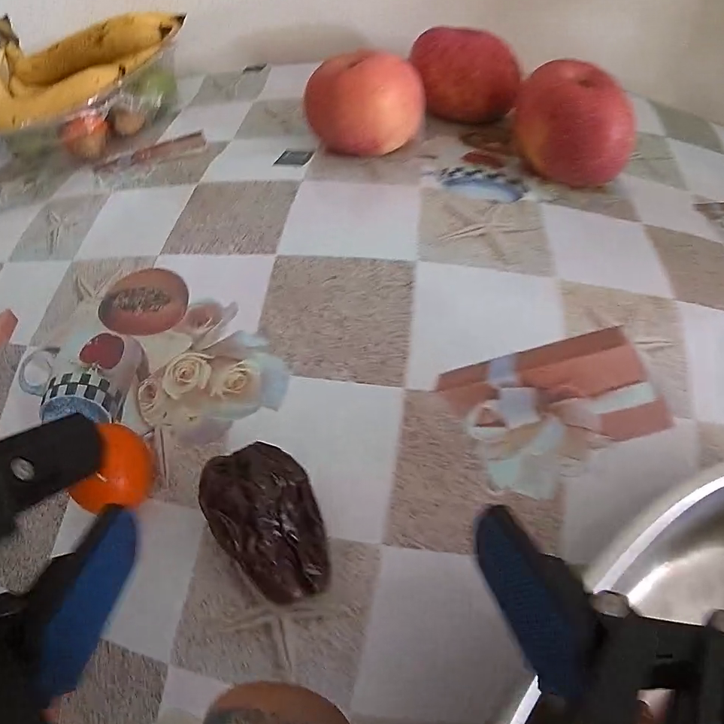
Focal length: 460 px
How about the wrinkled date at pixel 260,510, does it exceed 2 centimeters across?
Yep
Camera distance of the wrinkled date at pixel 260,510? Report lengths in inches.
5.4
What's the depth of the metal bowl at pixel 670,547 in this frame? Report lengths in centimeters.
11.9
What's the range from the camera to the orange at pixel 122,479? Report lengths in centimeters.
15.7
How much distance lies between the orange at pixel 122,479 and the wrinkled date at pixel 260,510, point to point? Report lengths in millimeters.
56
